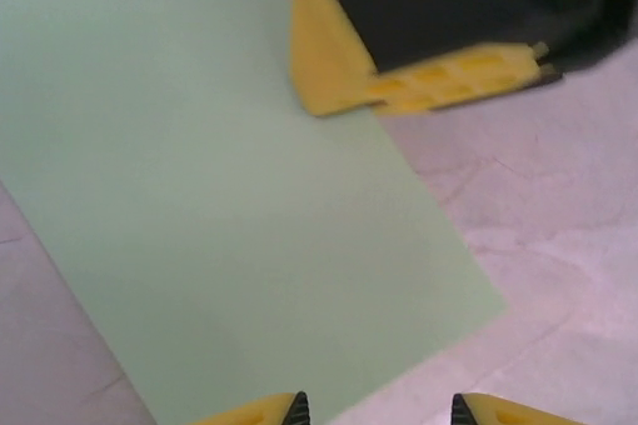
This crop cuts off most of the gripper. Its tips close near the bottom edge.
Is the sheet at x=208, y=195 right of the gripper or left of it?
left
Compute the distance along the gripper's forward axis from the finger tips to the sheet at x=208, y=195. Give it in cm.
8.1
